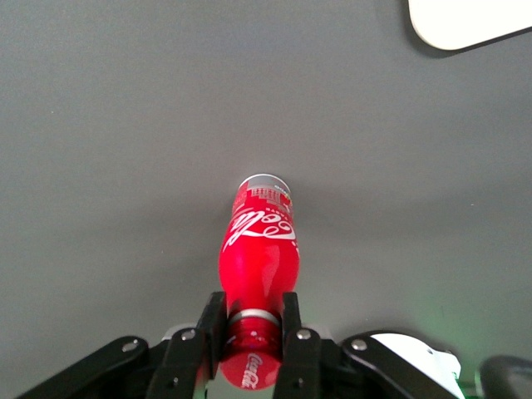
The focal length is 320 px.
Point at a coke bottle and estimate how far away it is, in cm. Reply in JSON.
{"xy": [258, 257], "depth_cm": 17.3}
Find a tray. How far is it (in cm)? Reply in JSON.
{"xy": [465, 22], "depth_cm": 24.5}
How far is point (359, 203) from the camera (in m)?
0.305
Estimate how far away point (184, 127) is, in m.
0.272
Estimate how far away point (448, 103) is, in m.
0.272
